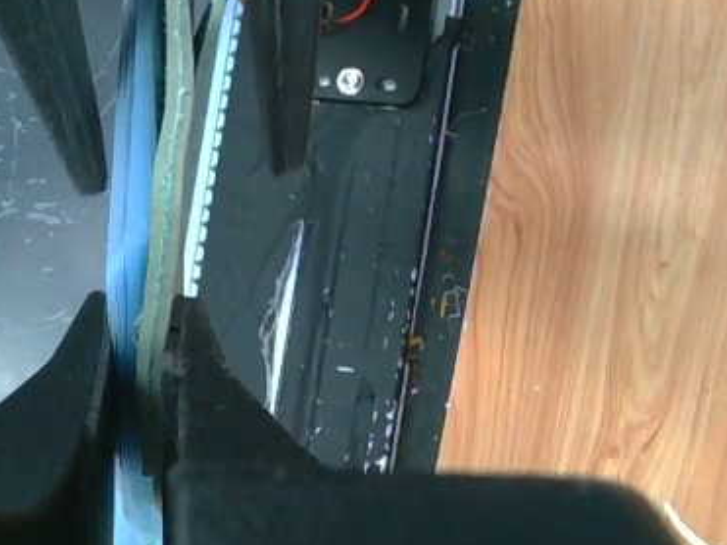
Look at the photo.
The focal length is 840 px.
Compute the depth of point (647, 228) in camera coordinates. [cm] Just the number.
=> 41.5
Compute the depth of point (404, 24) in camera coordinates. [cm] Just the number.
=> 43.7
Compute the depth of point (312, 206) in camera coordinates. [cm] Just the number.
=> 45.2
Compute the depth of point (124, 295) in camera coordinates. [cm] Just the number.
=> 11.0
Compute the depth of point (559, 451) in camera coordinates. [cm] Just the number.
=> 42.1
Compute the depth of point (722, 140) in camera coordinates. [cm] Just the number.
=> 40.9
